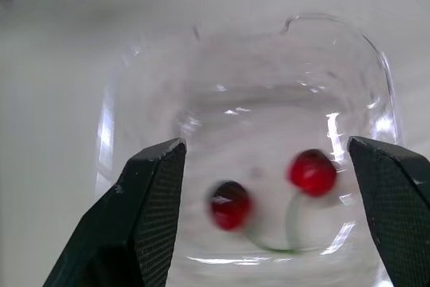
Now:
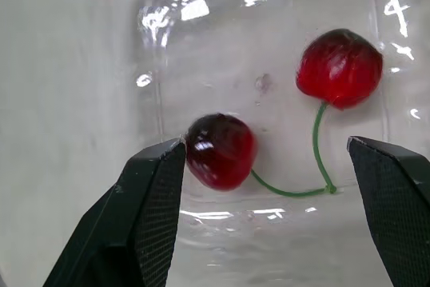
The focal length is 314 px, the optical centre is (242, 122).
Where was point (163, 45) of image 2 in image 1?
hidden
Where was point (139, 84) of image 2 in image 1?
hidden
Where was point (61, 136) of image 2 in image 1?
hidden
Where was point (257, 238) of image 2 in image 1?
out of view
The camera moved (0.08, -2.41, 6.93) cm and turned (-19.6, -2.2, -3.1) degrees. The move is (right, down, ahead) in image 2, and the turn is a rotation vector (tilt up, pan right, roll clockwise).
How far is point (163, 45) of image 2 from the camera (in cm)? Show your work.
Match in image 1: hidden, so can't triangulate
Depth by eye: about 15.9 cm
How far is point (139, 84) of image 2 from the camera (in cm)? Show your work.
Match in image 1: hidden, so can't triangulate
Depth by eye: about 16.1 cm
